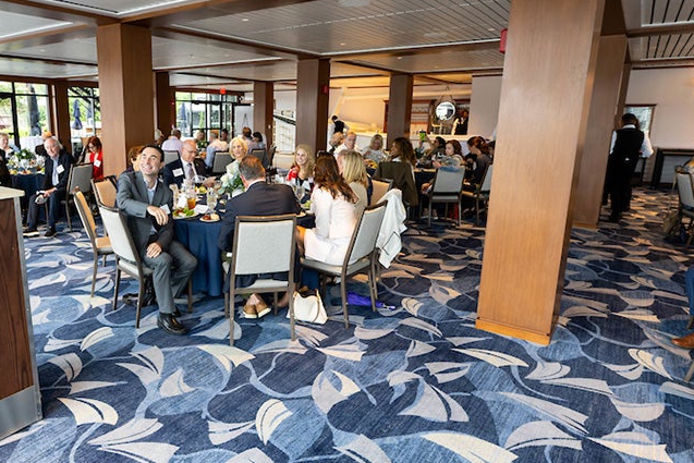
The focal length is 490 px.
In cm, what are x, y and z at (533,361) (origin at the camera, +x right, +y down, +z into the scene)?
(126, 90, 361)

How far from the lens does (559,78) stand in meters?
3.53

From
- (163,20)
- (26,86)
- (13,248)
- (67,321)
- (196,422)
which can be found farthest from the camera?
(26,86)

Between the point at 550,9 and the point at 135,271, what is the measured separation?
3.50 metres

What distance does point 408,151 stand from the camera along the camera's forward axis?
23.2ft

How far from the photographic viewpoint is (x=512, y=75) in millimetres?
3692

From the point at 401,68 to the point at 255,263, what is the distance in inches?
413

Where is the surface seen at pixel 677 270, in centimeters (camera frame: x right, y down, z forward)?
(365, 44, 609)

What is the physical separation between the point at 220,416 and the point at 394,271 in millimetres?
3088

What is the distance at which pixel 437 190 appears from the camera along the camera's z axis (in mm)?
7413

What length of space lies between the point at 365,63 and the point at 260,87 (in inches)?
258

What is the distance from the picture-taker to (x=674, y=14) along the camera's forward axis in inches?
266

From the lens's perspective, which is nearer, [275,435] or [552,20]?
[275,435]

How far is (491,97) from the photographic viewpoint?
14656 mm

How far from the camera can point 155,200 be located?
3835mm

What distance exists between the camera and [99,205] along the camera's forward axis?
12.7 feet

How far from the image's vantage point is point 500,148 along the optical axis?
382 centimetres

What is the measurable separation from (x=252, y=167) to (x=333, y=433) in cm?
205

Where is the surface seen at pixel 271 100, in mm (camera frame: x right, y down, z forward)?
(-2782, -4695, 17241)

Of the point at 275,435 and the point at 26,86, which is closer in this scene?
the point at 275,435

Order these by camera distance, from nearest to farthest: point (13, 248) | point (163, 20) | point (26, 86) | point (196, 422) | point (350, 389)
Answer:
point (13, 248)
point (196, 422)
point (350, 389)
point (163, 20)
point (26, 86)

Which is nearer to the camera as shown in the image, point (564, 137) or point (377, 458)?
point (377, 458)

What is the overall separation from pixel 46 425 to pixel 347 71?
40.4 feet
